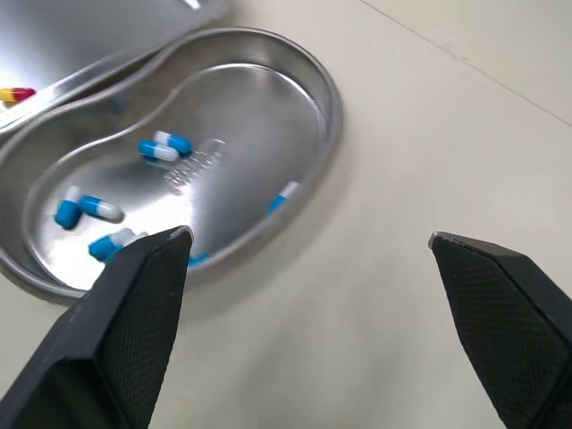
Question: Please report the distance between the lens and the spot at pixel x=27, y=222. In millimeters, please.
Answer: 162

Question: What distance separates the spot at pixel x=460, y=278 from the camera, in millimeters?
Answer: 86

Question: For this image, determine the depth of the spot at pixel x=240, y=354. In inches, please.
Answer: 5.5

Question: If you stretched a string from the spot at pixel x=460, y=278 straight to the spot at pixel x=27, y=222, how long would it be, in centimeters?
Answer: 18.2

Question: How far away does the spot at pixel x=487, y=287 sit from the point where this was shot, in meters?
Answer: 0.074

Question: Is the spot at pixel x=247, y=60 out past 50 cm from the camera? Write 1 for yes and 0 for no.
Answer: 0

